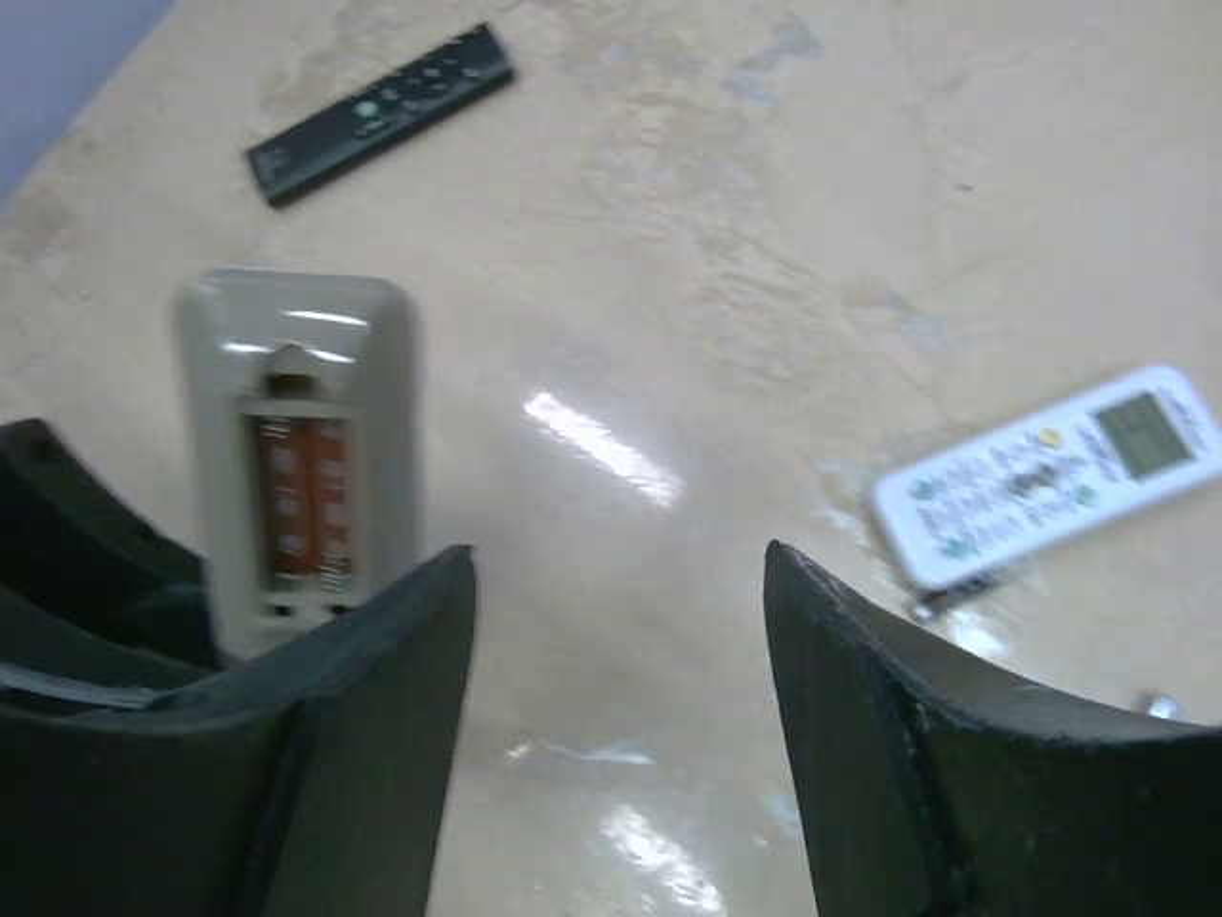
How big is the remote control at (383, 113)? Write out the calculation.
Actual size ≈ 14.7 cm
Edge pixels: (258, 182), (501, 49)
Apparent size = √((501 − 258)² + (182 − 49)²) = 277 px
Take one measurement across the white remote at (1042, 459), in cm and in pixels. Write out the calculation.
Actual size ≈ 4.9 cm
Edge pixels: (1025, 416), (1073, 533)
Apparent size = √((1073 − 1025)² + (533 − 416)²) = 126 px
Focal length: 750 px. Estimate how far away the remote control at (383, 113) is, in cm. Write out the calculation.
Depth = focal length × actual size ÷ apparent size = 750 × 14.7 ÷ 277 = 39.8 cm
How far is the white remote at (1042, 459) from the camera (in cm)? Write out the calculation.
Depth = focal length × actual size ÷ apparent size = 750 × 4.9 ÷ 126 = 29.2 cm
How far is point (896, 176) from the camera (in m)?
0.35
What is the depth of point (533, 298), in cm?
36.9
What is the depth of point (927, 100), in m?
0.36
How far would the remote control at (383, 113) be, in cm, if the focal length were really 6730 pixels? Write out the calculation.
Depth = focal length × actual size ÷ apparent size = 6730 × 14.7 ÷ 277 = 357.2 cm
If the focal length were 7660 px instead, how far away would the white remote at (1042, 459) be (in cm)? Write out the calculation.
Depth = focal length × actual size ÷ apparent size = 7660 × 4.9 ÷ 126 = 297.9 cm
